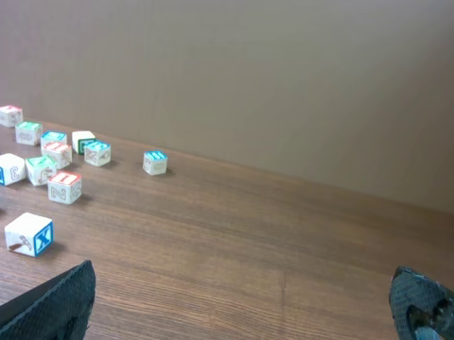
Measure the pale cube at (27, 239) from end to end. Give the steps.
Physical size ≈ 4.0 cm
Edges: (24, 254), (33, 215)
Size in the image = √((33 - 24)² + (254 - 215)²) = 40 px
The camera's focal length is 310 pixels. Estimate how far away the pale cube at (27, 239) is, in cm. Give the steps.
Depth = focal length × physical size / size in the image = 310 × 4.0 / 40 = 31.0 cm
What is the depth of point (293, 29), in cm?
53.9
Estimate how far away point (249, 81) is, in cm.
58.0
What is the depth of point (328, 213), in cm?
54.3
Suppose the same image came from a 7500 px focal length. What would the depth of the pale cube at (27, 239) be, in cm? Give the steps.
Depth = focal length × physical size / size in the image = 7500 × 4.0 / 40 = 750.0 cm
